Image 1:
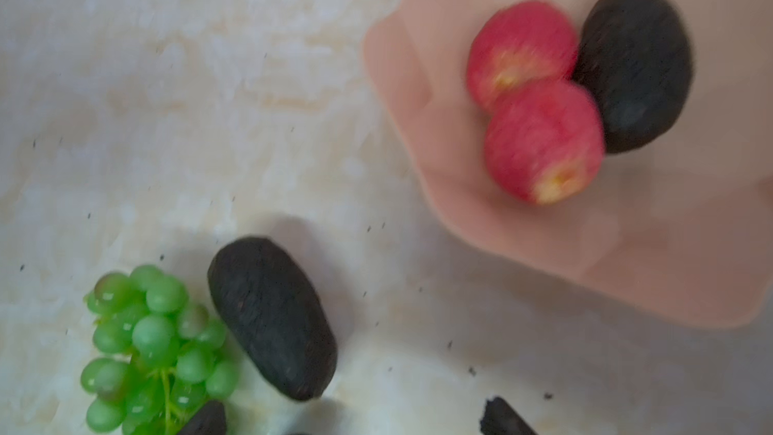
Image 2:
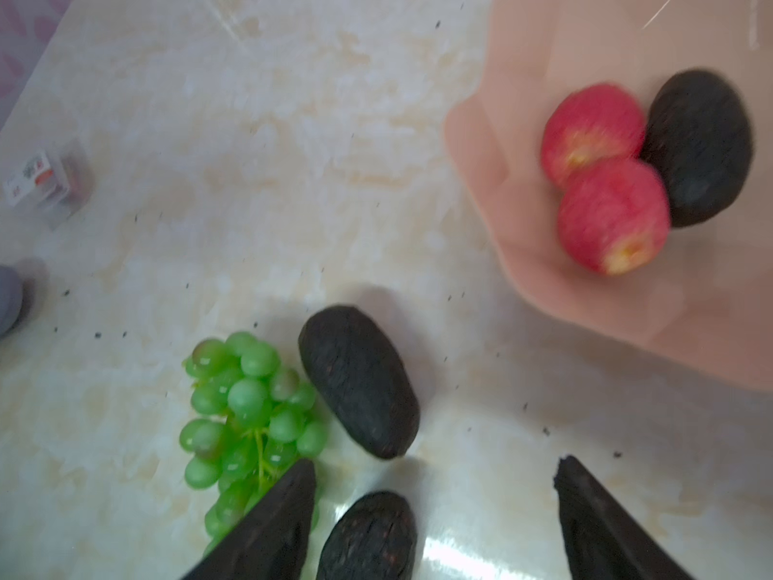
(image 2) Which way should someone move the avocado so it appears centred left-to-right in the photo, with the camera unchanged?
left
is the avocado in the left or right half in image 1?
right
